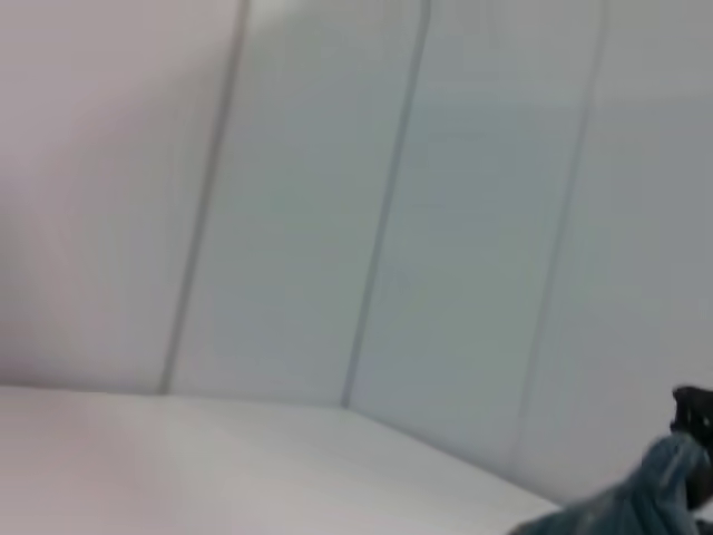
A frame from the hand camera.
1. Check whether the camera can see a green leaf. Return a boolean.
false
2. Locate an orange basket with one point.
no orange basket visible
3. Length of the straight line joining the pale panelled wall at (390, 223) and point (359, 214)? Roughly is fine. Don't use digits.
eight centimetres
